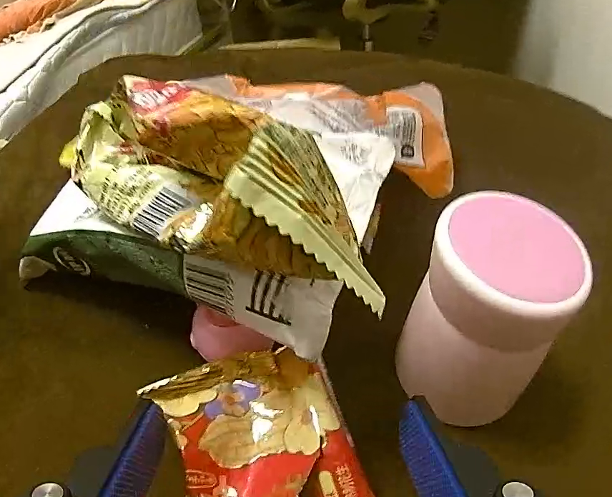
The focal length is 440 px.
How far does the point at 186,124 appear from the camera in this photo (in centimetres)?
10.0

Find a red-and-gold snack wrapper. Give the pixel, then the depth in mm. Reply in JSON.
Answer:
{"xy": [261, 473], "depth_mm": 108}

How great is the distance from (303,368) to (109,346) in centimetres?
8.8

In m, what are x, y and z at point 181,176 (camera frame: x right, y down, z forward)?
(-0.037, -0.022, 0.127)

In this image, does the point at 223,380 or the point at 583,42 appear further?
the point at 583,42

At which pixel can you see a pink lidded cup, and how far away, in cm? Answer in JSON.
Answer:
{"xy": [493, 308], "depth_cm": 10.5}

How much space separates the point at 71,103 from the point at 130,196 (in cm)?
29.8

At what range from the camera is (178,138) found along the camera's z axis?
0.339 ft

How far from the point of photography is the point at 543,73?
3.435 ft

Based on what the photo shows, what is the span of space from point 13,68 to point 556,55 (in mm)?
1201

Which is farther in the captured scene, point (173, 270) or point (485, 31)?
point (485, 31)

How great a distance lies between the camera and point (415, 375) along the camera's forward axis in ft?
0.474

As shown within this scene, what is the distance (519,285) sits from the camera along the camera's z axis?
0.347 feet

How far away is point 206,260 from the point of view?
12.1cm

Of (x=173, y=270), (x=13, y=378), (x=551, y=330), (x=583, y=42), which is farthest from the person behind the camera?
(x=583, y=42)

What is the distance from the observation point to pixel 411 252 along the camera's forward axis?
8.11 inches

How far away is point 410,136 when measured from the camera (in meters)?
0.168

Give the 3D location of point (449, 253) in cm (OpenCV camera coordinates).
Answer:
(3.8, 0.1, 11.4)
